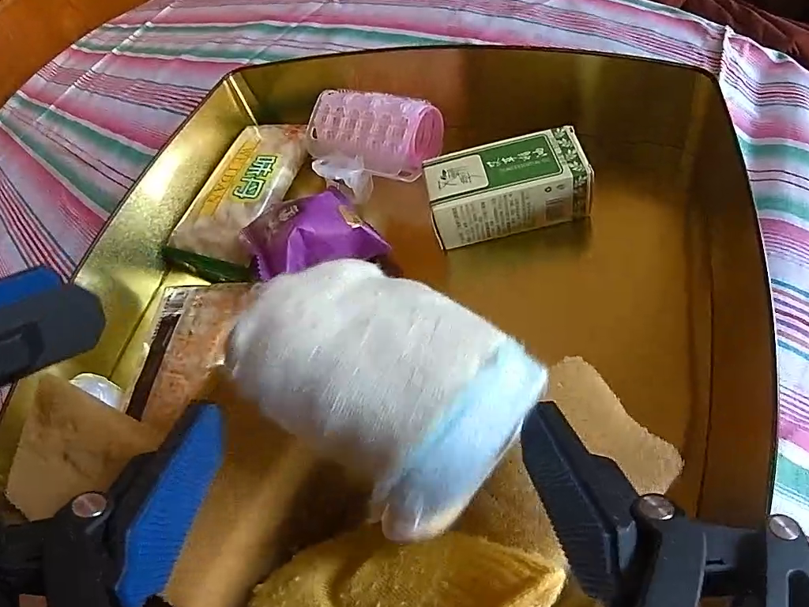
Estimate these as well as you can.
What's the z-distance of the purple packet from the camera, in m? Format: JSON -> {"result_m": 0.200}
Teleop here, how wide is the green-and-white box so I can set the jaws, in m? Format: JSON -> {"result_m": 0.040}
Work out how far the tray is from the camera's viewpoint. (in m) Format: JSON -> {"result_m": 0.177}
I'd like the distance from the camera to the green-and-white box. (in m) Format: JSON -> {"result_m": 0.188}
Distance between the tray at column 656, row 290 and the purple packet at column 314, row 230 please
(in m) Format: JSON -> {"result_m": 0.146}
